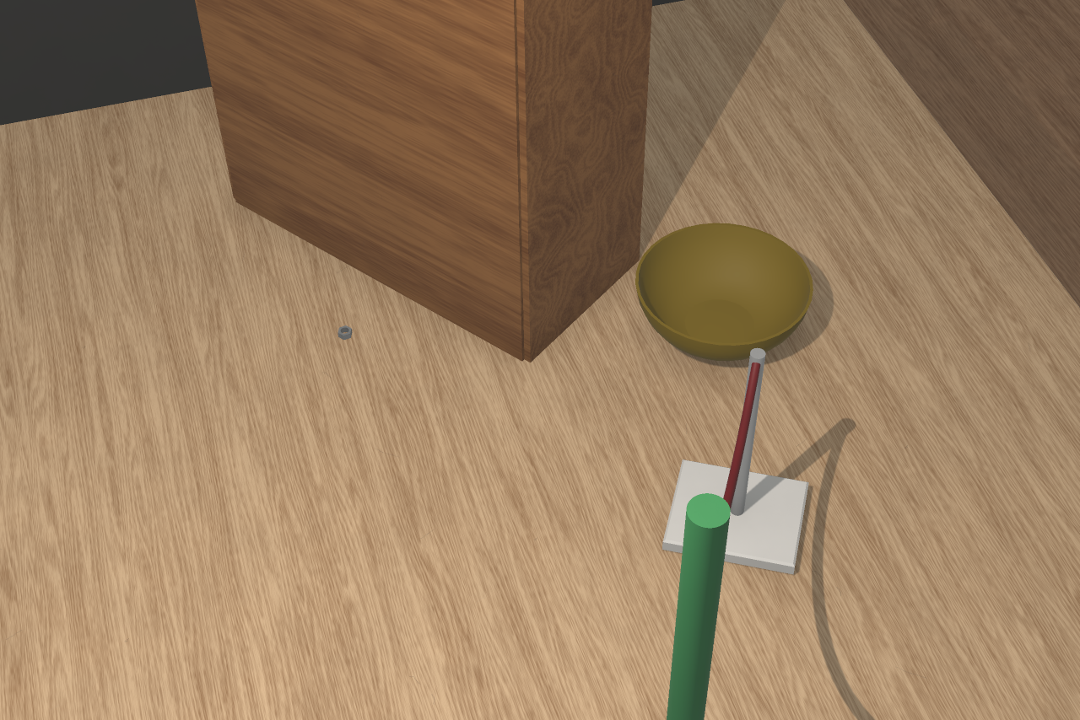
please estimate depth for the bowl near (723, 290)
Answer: about 1.66 m
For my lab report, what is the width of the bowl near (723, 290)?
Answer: about 0.18 m
